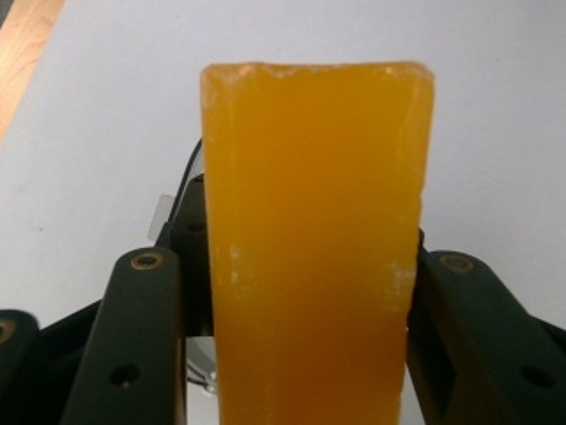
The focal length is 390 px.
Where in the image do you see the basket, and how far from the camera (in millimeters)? I can't find the basket in this picture.
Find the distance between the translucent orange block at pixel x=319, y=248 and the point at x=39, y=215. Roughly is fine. roughly 229 millimeters
